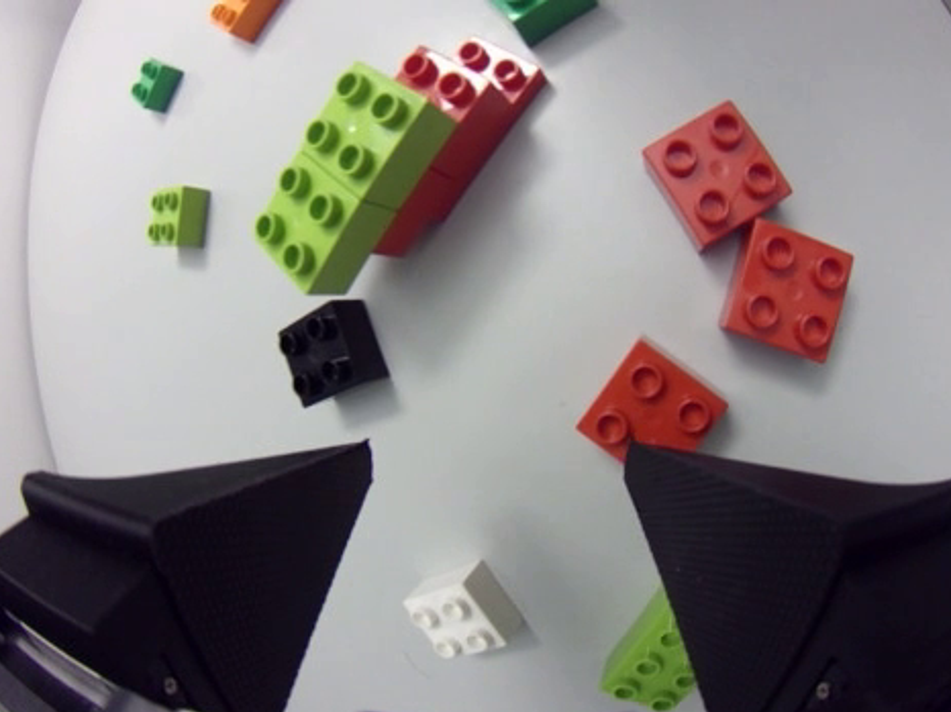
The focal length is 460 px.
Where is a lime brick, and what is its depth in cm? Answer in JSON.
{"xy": [649, 657], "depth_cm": 12.0}
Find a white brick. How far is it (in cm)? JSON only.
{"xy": [466, 611], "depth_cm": 14.4}
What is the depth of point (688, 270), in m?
0.131
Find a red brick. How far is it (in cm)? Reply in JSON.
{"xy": [652, 400], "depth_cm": 11.9}
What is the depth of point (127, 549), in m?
0.039
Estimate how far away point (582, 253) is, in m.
0.142
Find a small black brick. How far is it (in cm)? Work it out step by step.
Location: (333, 351)
Endpoints: (316, 311), (345, 389)
Size in the image = √((345 - 316)² + (389 - 311)²) = 83 px
Actual size ≈ 2.9 cm
Depth = focal length × actual size / size in the image = 460 × 2.9 / 83 = 16.1 cm
